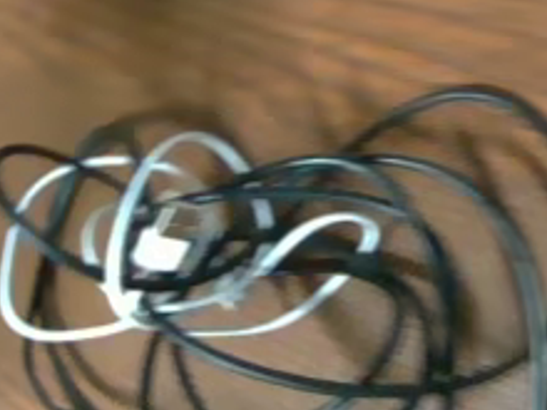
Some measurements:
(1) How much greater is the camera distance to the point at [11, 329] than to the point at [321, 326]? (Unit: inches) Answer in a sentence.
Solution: From the viewpoint, the point at [11, 329] is farther than the point at [321, 326] by approximately 4.3 inches.
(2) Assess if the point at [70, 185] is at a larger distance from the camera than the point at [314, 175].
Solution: Yes.
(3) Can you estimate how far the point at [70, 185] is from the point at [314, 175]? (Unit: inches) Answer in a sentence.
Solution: The segment joining the point at [314, 175] and the point at [70, 185] has a length of 6.0 inches.
